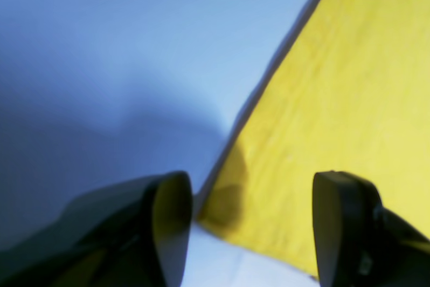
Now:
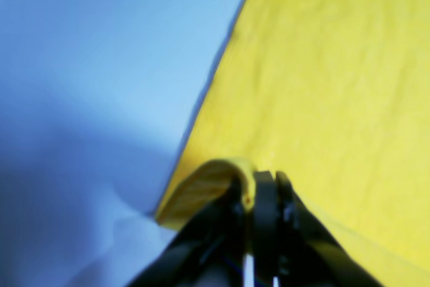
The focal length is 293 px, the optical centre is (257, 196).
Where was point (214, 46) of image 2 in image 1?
out of view
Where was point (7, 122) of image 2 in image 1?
out of view
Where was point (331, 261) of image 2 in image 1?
on the gripper
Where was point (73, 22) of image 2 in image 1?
out of view
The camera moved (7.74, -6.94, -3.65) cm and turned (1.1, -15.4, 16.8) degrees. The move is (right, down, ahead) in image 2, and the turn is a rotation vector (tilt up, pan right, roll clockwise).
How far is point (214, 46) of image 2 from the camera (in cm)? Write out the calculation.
In image 1: out of view, so can't triangulate
Estimated depth ≈ 22.6 cm
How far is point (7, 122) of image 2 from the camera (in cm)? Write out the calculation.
In image 1: out of view, so can't triangulate
Estimated depth ≈ 17.5 cm
